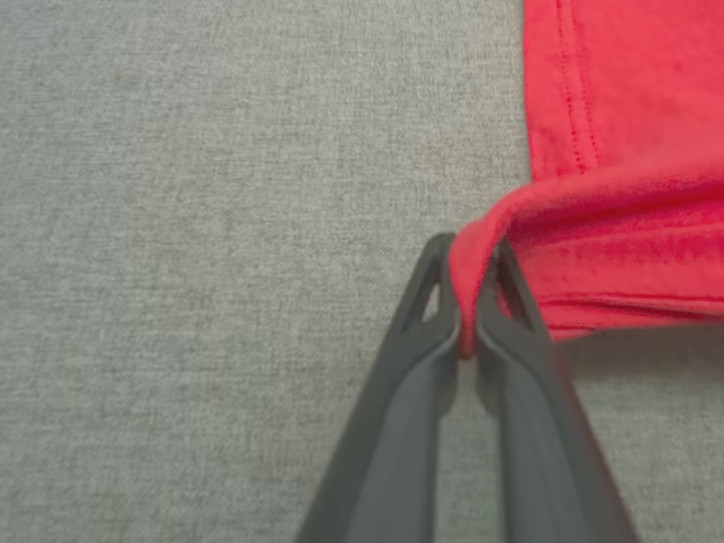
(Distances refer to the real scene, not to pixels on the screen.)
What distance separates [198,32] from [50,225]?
0.252 feet

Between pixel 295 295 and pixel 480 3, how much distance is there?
0.392 feet

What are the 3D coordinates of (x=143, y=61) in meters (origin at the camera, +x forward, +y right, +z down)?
(0.176, -0.067, -0.065)

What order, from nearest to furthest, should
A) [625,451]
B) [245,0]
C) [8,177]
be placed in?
[625,451], [8,177], [245,0]

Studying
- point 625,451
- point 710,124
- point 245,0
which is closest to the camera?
point 625,451

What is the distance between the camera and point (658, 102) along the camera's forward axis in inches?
5.80

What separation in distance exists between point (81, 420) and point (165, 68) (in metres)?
0.104

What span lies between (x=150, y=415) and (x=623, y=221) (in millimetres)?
114

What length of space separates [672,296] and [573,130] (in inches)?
2.17

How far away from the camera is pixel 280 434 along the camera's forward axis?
123mm

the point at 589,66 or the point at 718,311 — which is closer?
the point at 718,311

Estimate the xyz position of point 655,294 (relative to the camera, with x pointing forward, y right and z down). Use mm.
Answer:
(117, 67, 5)

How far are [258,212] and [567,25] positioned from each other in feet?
0.379

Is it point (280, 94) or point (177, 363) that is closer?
point (177, 363)

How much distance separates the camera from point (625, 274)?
0.390ft

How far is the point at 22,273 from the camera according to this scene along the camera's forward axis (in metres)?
0.144

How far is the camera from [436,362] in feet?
0.250

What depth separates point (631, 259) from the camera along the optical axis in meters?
0.120

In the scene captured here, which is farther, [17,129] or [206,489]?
[17,129]

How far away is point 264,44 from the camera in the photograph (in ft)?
0.572

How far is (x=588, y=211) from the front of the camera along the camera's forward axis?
0.386ft

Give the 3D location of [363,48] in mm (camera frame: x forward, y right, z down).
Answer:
(170, 1, -71)

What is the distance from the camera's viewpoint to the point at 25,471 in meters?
0.125
